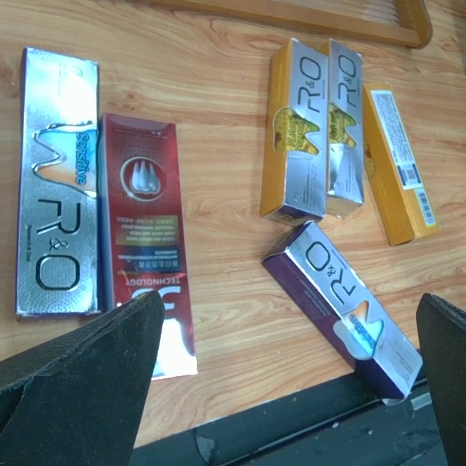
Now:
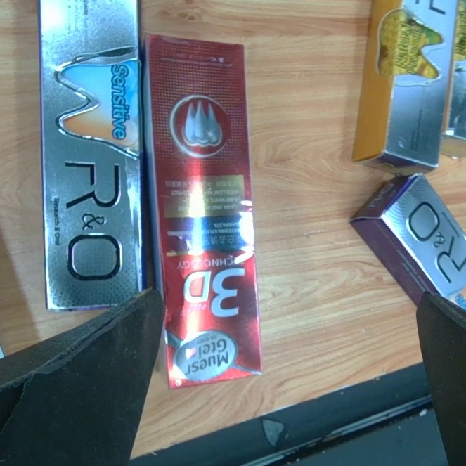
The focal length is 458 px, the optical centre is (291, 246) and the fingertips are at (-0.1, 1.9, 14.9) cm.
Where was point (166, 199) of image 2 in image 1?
[117, 231]
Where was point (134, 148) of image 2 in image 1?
[92, 192]
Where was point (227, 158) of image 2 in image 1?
[164, 203]
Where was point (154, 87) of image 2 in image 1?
[109, 149]
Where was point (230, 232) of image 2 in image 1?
[168, 258]
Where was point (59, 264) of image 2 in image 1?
[28, 276]
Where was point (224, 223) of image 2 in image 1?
[163, 251]
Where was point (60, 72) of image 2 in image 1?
[37, 135]
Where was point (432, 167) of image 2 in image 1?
[321, 217]
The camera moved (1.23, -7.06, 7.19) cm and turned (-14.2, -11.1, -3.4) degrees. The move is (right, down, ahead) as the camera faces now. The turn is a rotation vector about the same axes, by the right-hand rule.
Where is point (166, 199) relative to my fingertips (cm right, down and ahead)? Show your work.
In image 1: (117, 231)
Lens distortion: small
With the camera's turn undone = (117, 231) rotated by (14.2, 11.1, 3.4) degrees = (213, 110)
Shift in y = 110 − 199 = -89 px
Pixels from centre = 110 − 246 = -136 px
Depth = (focal length × move down − pixels from centre × move ahead) ÷ shift = (458 × (-7.06) − (-136) × 7.19) ÷ (-89) = (-3233.48 − (-977.84)) ÷ (-89) = -2255.64 ÷ (-89) = 25.3 cm
Right of the camera = (x − centre x) × depth ÷ focal length = (166 − 291) × 25.3 ÷ 458 = -6.9 cm
Down from the camera = (y − centre y) × depth ÷ focal length = (199 − 246) × 25.3 ÷ 458 = -2.6 cm
From the fingertips = (right, down, depth) − fingertips = (-6.9, -2.6, 25.3) − (-0.1, 1.9, 14.9) = (-6.8, -4.5, 10.4) cm
Between the fingers? no
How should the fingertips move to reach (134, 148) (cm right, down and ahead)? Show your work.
In image 1: (92, 192)
Lens distortion: small
With the camera's turn undone = (92, 192) rotated by (14.2, 11.1, 3.4) degrees = (189, 69)
Shift in y = 69 − 148 = -79 px
Pixels from centre = 69 − 246 = -177 px
Depth = (focal length × move down − pixels from centre × move ahead) ÷ shift = (458 × (-7.06) − (-177) × 7.19) ÷ (-79) = (-3233.48 − (-1272.63)) ÷ (-79) = -1960.85 ÷ (-79) = 24.8 cm
Right of the camera = (x − centre x) × depth ÷ focal length = (134 − 291) × 24.8 ÷ 458 = -8.5 cm
Down from the camera = (y − centre y) × depth ÷ focal length = (148 − 246) × 24.8 ÷ 458 = -5.3 cm
From the fingertips = (right, down, depth) − fingertips = (-8.5, -5.3, 24.8) − (-0.1, 1.9, 14.9) = (-8.4, -7.2, 9.9) cm
Between the fingers? no
